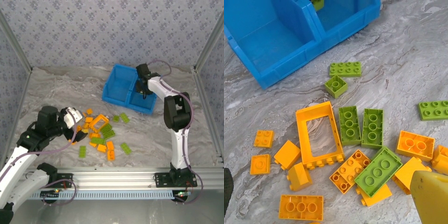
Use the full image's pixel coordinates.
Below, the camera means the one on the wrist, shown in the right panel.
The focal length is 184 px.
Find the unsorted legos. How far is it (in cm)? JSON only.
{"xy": [350, 124], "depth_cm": 31.4}
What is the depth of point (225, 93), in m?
0.42
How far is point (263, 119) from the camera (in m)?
0.37
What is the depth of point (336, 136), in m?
0.31
